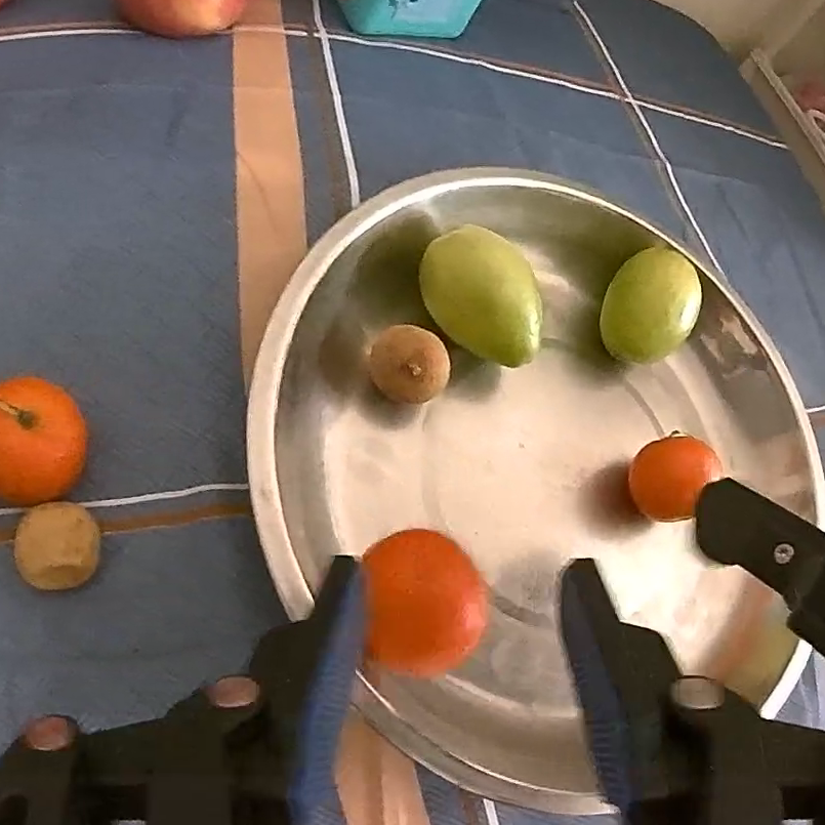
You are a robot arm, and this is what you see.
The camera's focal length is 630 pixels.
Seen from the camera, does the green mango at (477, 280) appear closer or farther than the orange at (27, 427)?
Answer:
Farther.
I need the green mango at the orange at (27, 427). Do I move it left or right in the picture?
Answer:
Left.
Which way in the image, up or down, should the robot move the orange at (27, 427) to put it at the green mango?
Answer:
Up.
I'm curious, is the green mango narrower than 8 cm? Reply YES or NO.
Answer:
YES.
